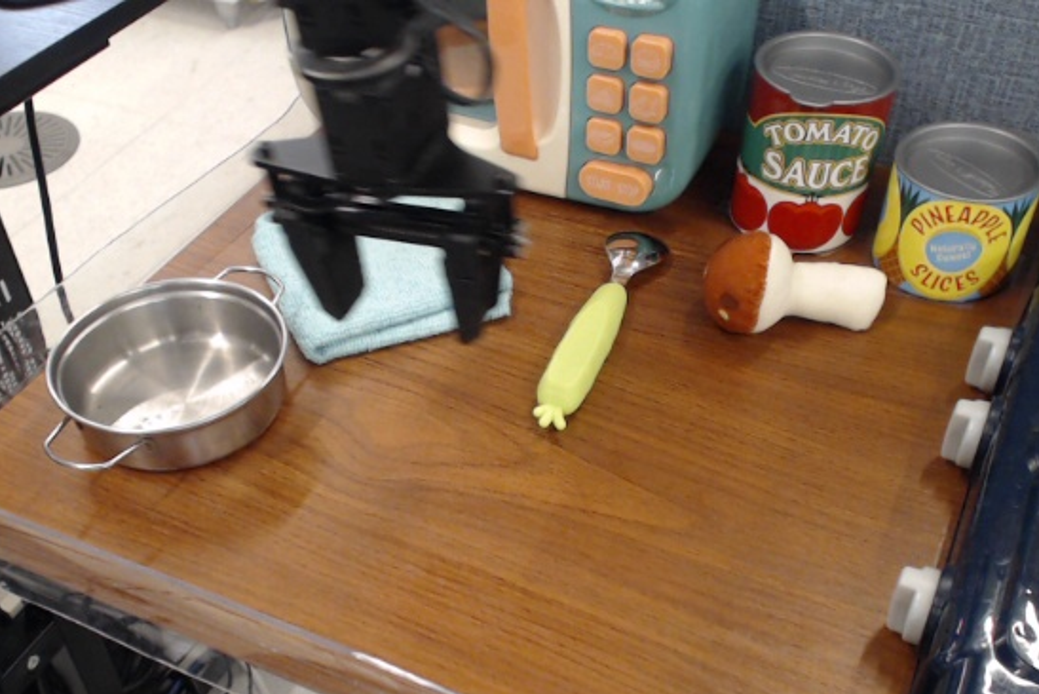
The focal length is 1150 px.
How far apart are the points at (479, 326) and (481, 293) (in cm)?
1.7
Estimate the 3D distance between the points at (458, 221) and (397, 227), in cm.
2.4
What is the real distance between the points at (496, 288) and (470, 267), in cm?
3.7
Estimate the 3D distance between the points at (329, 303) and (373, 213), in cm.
4.6
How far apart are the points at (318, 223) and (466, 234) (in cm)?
6.1
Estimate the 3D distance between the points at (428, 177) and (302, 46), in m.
0.059
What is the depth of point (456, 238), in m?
0.397
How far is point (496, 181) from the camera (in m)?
0.390
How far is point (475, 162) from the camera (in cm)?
39.9
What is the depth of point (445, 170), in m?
0.398
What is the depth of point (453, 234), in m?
0.402
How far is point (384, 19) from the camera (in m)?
0.354
